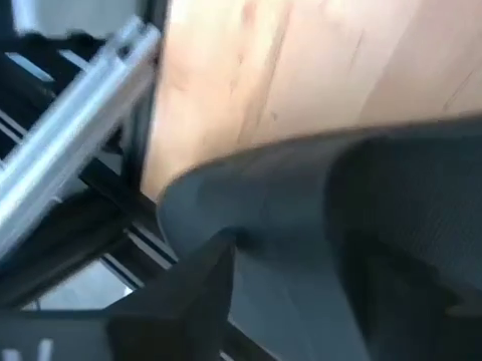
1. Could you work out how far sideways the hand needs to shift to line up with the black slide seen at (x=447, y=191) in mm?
52 mm right.
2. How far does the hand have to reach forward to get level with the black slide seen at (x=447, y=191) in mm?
~7 mm.
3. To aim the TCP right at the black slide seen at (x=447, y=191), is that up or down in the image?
Up.
